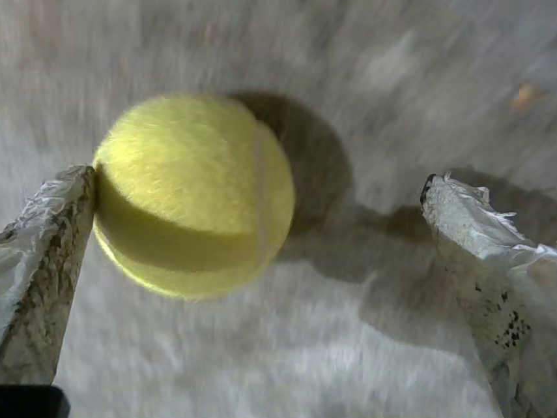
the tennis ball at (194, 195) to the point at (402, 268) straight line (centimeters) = 8.5
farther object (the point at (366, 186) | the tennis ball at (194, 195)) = point at (366, 186)
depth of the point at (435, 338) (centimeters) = 16.3
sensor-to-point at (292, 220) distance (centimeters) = 16.5
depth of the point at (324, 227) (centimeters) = 16.2
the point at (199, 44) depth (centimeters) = 15.2
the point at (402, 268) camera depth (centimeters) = 15.8
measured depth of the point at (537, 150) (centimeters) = 13.2
